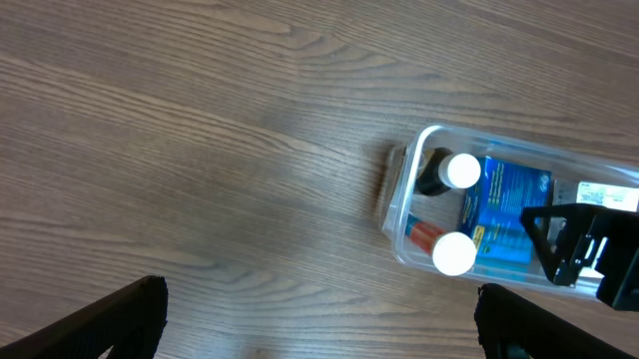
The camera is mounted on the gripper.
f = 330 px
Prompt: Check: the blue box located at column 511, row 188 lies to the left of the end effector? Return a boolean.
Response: False

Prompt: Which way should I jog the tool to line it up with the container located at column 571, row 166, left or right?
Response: The container located at column 571, row 166? right.

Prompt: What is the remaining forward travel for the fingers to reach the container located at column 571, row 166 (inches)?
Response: The container located at column 571, row 166 is 9.3 inches ahead.

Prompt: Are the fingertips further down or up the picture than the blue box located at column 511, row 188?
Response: In the picture, the fingertips appear further down.

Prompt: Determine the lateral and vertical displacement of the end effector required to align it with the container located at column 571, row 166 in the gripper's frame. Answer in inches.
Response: Shift 10.3 inches right and 2.4 inches down.

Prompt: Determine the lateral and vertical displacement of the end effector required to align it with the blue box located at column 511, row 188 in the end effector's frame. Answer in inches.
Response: Move the gripper 8.4 inches right and 3.7 inches down.

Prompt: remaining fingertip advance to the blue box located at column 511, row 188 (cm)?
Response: The blue box located at column 511, row 188: 24.9 centimeters.

